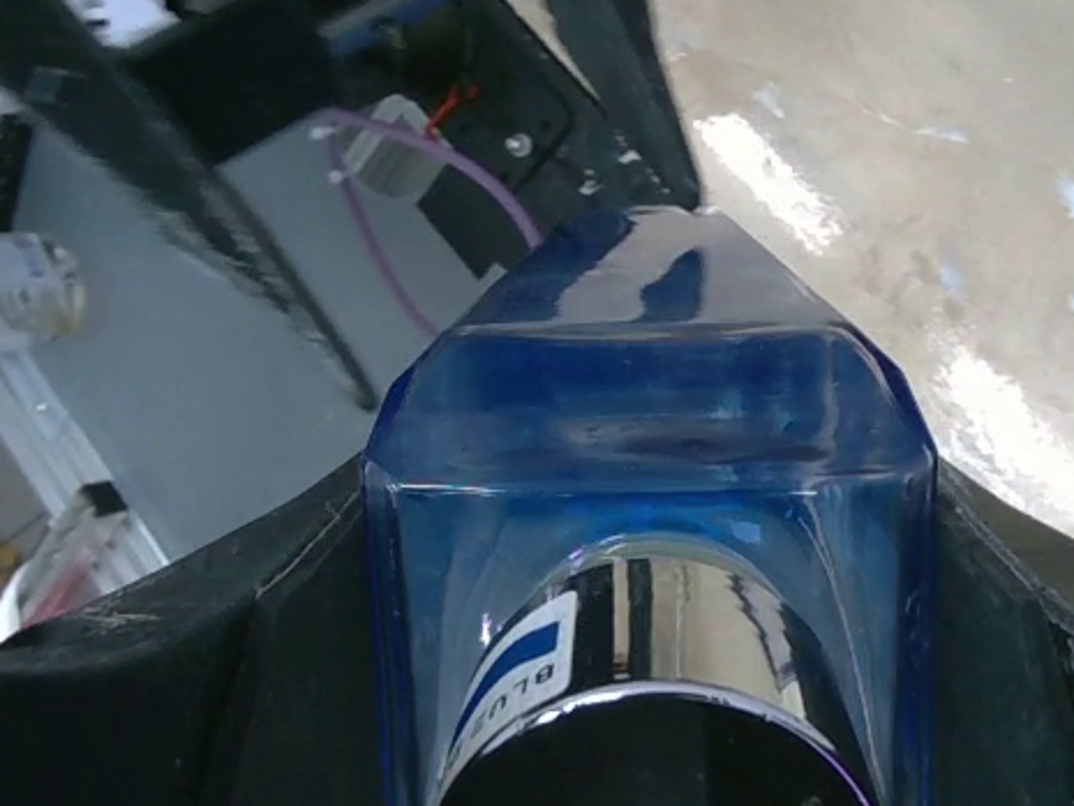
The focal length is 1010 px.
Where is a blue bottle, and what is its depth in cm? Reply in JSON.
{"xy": [650, 467], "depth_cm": 11.4}
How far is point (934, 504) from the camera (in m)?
0.119
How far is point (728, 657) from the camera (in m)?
0.098
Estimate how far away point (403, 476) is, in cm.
11.6
